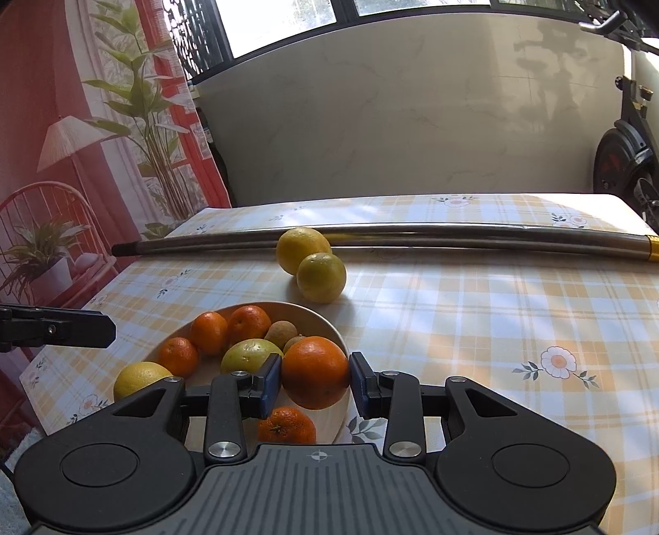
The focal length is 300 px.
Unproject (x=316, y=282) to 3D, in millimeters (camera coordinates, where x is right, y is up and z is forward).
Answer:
(1, 5, 277)

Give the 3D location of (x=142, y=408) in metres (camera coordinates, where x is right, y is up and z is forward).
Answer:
(-0.050, -0.035, 0.074)

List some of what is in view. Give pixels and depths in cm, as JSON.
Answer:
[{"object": "orange", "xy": [315, 373], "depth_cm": 12.5}, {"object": "green citrus", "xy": [250, 356], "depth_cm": 19.6}, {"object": "printed curtain", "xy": [82, 144], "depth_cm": 64.6}, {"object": "cream plate", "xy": [325, 325], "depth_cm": 23.2}]

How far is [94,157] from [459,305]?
998 mm

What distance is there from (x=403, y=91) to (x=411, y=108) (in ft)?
0.288

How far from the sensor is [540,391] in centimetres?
15.8

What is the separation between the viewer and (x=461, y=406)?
72 mm

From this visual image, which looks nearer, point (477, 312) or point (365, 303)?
point (477, 312)

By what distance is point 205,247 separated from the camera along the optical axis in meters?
0.476

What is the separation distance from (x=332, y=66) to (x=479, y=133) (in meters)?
0.738

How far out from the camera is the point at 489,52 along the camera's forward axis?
0.843 m

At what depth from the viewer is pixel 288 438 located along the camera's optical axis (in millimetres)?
158

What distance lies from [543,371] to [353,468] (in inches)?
7.67

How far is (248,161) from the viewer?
1.671 metres

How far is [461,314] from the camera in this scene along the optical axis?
9.45 inches

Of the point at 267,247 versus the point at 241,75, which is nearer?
the point at 267,247

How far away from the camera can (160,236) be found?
94.9 centimetres

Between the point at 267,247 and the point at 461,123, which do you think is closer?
the point at 267,247
